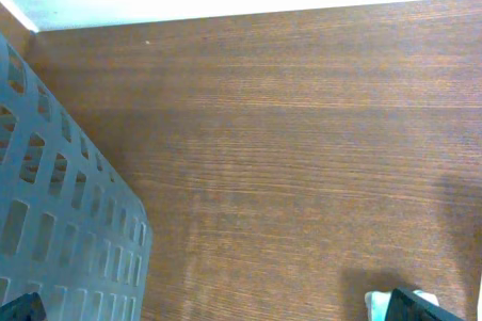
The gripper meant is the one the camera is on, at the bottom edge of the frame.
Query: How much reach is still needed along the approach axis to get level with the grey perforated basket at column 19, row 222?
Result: 6.8cm
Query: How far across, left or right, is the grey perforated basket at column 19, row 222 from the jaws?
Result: left: 9.4cm
